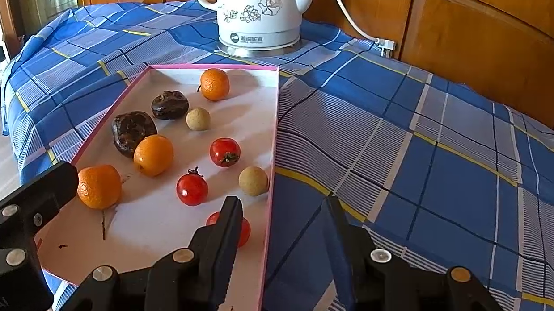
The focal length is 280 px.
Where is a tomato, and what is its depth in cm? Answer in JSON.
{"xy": [191, 188], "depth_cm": 20.3}
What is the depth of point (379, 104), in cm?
35.3
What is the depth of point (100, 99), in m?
0.322
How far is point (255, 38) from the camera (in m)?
0.426
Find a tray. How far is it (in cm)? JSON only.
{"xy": [149, 224], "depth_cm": 19.3}
